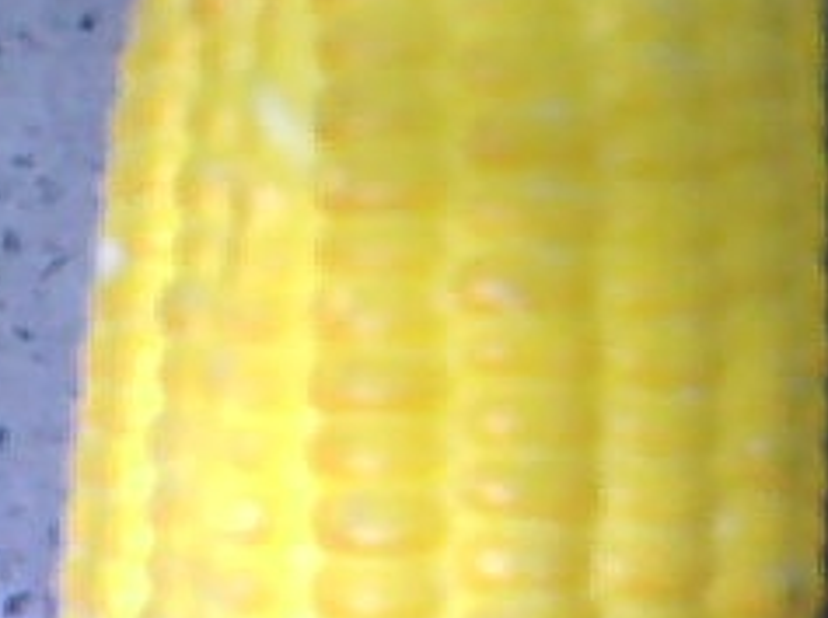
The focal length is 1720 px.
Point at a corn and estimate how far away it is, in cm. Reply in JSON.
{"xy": [448, 521], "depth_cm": 9.6}
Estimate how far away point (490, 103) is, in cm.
9.6
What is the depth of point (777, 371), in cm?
10.0
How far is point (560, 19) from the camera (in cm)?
9.7
